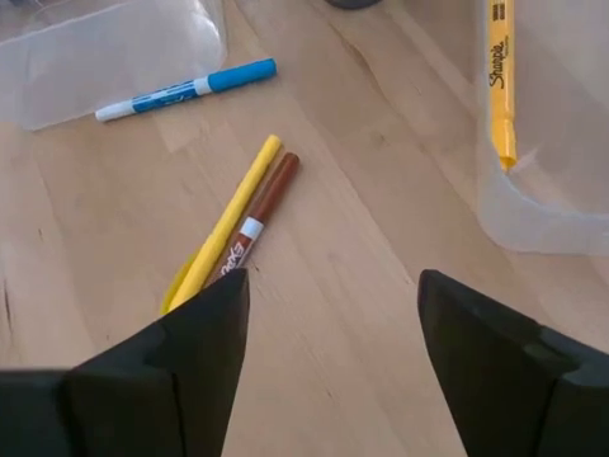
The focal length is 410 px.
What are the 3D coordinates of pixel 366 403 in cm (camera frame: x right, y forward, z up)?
(3.1, 21.0, -8.9)

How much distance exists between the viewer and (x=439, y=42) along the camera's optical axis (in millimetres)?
263

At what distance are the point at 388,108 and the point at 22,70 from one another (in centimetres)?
22.7

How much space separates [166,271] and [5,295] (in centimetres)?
12.0

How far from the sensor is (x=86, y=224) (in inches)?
10.82

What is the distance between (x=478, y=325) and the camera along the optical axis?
0.078m

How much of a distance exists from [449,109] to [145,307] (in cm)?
22.1

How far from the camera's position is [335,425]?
20.9 cm

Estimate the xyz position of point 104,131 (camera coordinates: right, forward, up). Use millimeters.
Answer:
(-146, 296, 71)

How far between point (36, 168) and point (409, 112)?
26.9cm

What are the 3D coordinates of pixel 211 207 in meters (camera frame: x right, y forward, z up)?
(-0.059, 0.260, 0.013)

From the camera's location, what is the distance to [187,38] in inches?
10.14

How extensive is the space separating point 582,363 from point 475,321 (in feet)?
0.064

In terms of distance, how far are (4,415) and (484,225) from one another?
0.226 m

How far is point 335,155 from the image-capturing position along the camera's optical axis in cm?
25.4

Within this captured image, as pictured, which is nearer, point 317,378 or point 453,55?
point 317,378

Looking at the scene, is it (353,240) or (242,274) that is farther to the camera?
(353,240)

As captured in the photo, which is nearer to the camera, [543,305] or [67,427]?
[67,427]

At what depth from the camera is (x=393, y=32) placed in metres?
0.272

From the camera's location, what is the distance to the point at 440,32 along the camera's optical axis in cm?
26.5

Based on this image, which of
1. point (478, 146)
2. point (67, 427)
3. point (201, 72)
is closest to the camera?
point (67, 427)

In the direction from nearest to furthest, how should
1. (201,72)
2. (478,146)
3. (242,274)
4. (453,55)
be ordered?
1. (242,274)
2. (478,146)
3. (453,55)
4. (201,72)

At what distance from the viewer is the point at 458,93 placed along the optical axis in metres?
0.249
